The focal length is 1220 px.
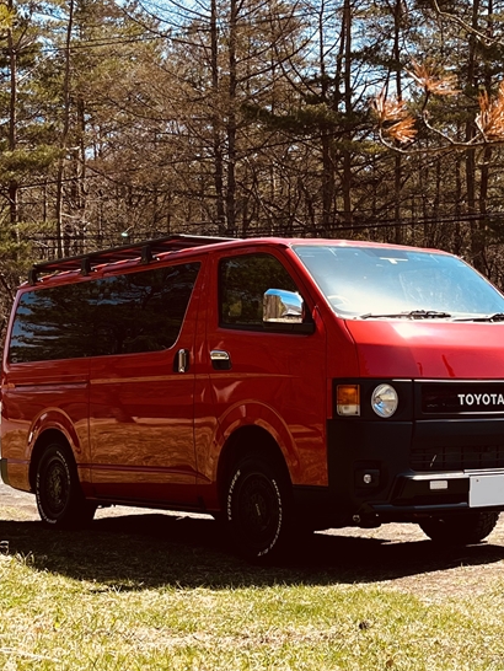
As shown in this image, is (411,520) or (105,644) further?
(411,520)

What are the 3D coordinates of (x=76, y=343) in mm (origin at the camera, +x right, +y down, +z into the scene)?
(-1505, 66, 10551)

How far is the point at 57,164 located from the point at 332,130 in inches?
402

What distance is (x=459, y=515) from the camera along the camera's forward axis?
9033mm

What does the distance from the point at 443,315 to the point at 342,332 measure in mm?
953

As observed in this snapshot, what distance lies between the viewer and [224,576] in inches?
306

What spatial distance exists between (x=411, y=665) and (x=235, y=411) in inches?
138

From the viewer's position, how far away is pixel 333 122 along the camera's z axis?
31.5m

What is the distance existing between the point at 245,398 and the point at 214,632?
2.69 metres

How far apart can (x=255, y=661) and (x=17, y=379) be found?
6737mm

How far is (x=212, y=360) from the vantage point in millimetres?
8769

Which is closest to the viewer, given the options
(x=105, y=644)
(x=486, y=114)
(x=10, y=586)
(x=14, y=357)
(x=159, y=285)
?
(x=486, y=114)

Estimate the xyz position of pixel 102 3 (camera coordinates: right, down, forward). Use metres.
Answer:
(-4.99, -11.09, 40.39)

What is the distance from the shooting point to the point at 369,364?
7.75 meters

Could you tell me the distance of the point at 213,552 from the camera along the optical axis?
8.95 metres

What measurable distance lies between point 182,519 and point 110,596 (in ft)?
14.5

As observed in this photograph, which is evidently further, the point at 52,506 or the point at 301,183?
the point at 301,183

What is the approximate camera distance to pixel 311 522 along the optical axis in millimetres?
7914

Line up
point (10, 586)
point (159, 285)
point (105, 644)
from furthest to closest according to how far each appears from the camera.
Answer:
1. point (159, 285)
2. point (10, 586)
3. point (105, 644)

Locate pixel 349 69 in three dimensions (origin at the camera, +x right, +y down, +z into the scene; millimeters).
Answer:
(2487, -6777, 30778)

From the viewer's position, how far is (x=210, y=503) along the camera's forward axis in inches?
346

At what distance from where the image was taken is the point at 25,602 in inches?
240

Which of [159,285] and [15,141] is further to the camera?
[15,141]
